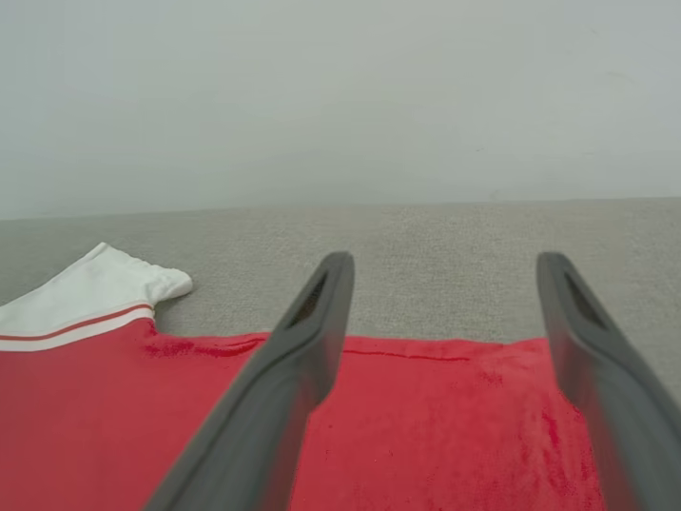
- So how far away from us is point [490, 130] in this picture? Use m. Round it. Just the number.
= 0.57
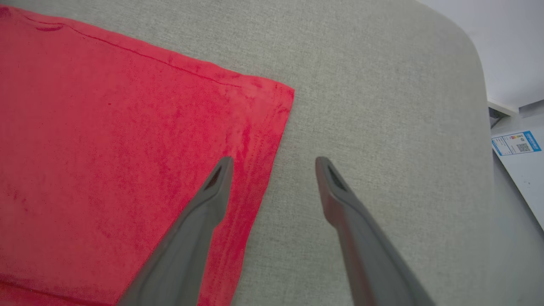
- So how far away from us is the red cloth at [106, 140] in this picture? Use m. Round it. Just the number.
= 0.16
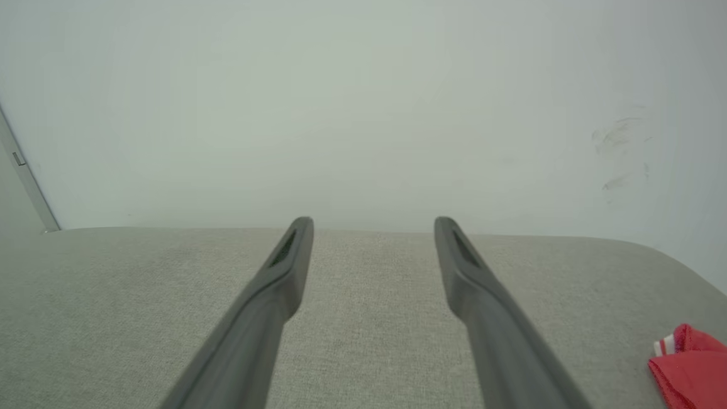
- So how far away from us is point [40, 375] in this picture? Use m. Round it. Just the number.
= 0.26
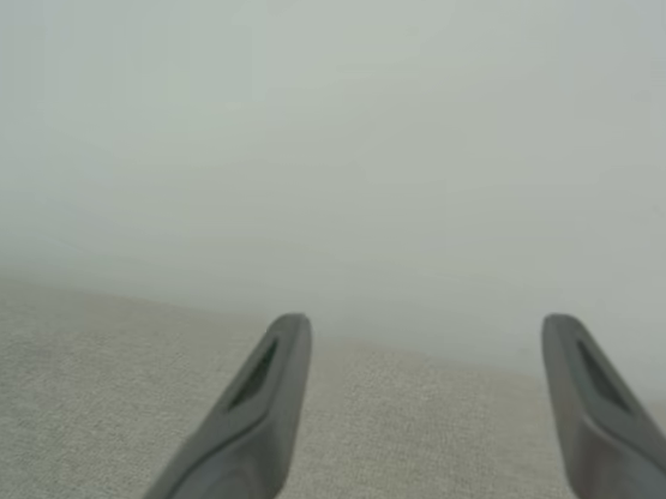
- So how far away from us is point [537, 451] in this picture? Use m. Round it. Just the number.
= 0.36
